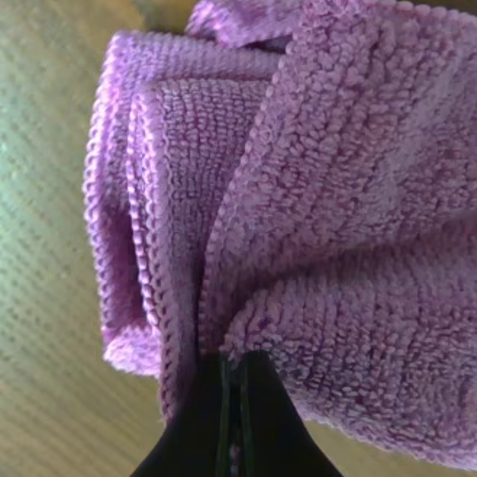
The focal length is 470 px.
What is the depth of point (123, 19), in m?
0.117
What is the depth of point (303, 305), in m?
0.091
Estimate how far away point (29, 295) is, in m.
0.134
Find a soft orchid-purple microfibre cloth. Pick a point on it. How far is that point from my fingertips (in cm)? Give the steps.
Where the fingertips would meet: at (226, 386), depth: about 9.5 cm
Soft orchid-purple microfibre cloth: at (392, 179), depth: about 9.1 cm
Ahead = object depth - fingertip depth = 9.1 - 9.5 = -0.4 cm
Right of the fingertips: about 3.2 cm
Down from the fingertips: about -4.2 cm
Distance = sqrt(ahead^2 + right^2 + down^2) = sqrt((-0.4)^2 + 3.2^2 + (-4.2)^2) = 5.3 cm
